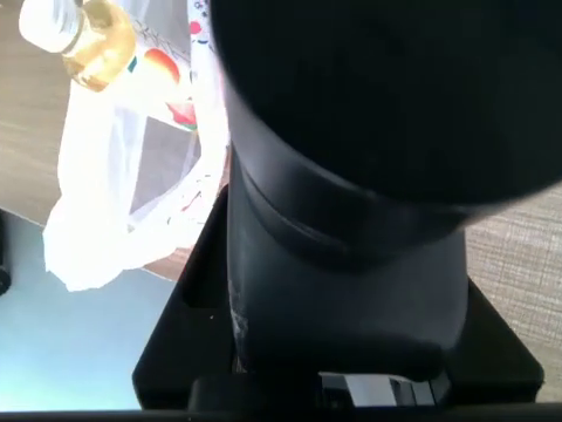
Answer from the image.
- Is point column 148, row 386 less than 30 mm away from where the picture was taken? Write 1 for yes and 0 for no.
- 0
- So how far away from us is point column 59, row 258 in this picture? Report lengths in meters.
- 0.320 m.
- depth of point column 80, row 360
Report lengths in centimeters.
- 146.6 cm.
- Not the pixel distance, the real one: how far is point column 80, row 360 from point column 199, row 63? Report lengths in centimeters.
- 151.8 cm.
